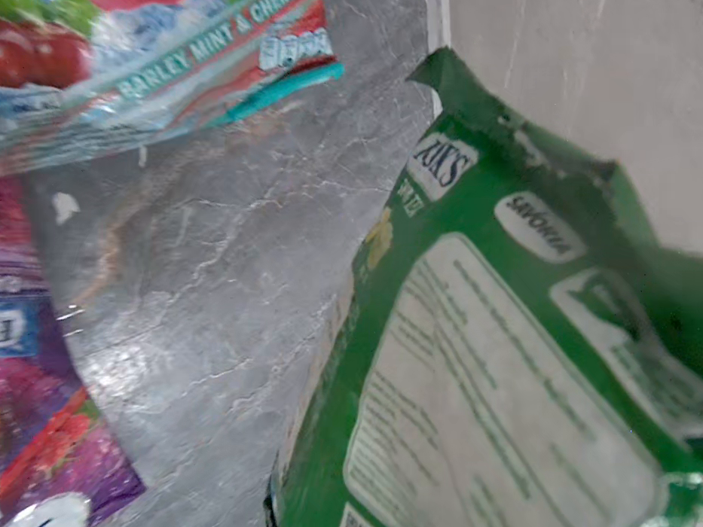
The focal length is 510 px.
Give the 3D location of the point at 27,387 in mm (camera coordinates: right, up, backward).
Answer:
(-107, -41, -201)

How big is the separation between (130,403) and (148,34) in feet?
0.476

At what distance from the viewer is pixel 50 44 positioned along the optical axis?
0.179 metres

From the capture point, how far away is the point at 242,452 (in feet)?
0.949

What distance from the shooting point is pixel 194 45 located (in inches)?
7.66

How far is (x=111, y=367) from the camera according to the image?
239 mm

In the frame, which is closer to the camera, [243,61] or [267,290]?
[243,61]

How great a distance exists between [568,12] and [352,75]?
0.412 feet

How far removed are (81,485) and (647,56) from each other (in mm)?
314

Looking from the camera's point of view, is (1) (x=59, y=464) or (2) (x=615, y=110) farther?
(2) (x=615, y=110)

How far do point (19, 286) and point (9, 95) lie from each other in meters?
0.058

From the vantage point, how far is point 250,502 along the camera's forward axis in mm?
302

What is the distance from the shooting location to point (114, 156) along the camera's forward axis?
21.9 centimetres

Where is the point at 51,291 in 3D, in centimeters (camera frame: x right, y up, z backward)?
(-10.9, -1.1, -22.1)

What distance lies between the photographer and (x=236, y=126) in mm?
238

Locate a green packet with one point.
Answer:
(517, 369)

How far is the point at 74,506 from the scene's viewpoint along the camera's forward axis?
224mm

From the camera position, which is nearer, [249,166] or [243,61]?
[243,61]
